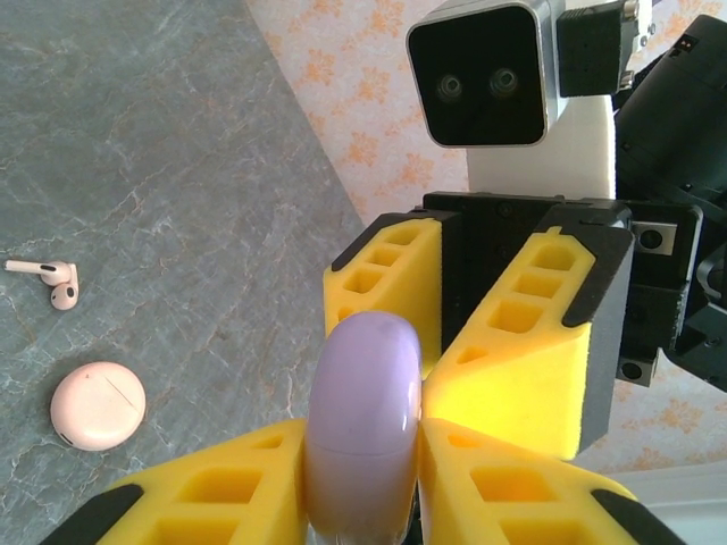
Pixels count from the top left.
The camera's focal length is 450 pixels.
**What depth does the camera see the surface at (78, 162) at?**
approximately 31.7 centimetres

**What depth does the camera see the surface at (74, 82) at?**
approximately 34.0 centimetres

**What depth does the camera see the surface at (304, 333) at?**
approximately 46.1 centimetres

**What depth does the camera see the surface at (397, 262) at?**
approximately 13.3 centimetres

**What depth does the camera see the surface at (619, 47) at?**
approximately 11.7 centimetres

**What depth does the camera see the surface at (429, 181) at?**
approximately 68.1 centimetres

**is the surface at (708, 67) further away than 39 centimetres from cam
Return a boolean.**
false

